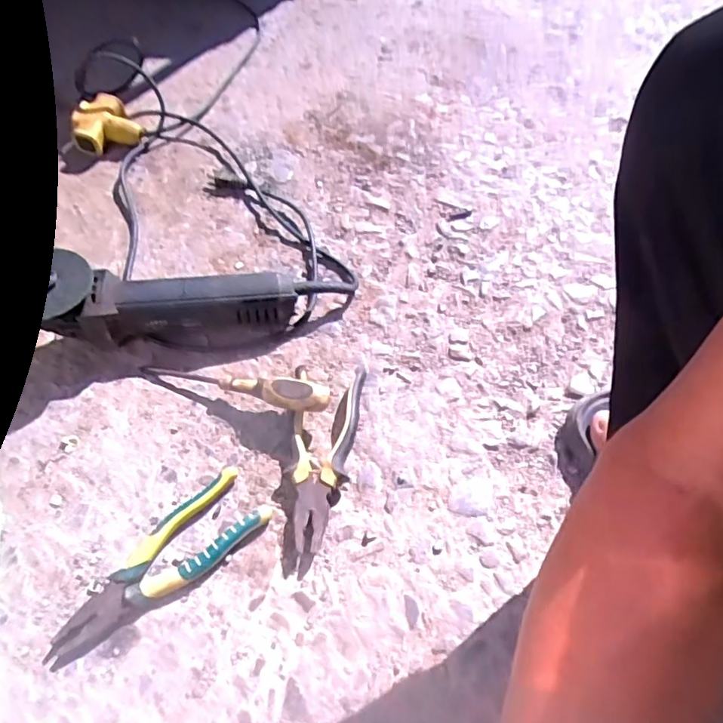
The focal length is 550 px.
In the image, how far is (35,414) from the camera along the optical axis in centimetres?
58.7

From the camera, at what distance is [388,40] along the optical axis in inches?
40.74

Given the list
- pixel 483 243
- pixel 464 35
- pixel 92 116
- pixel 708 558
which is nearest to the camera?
pixel 708 558

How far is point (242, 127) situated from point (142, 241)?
0.274 metres

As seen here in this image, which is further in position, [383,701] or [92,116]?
[92,116]

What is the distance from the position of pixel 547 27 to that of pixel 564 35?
0.043 metres

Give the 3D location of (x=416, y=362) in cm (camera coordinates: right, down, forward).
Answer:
(6.3, 0.1, 62.6)

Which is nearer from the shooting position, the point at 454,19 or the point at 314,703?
the point at 314,703

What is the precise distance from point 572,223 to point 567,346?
0.662ft

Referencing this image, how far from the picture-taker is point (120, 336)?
60.0 centimetres

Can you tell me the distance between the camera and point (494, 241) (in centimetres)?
72.8

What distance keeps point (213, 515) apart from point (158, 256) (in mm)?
356

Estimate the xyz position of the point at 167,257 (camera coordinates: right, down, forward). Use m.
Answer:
(-0.247, -0.132, 0.705)

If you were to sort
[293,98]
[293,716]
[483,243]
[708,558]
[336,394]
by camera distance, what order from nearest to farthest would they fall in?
[708,558] → [293,716] → [336,394] → [483,243] → [293,98]

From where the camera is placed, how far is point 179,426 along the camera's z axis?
0.577 meters

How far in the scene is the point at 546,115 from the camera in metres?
0.893

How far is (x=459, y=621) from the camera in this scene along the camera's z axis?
18.78 inches

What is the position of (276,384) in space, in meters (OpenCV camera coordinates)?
(-0.084, 0.023, 0.551)

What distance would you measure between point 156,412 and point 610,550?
0.479 m

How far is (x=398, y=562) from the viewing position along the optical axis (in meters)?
0.504

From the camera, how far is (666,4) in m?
1.092

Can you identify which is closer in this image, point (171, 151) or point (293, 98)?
point (171, 151)

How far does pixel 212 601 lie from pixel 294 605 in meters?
0.071
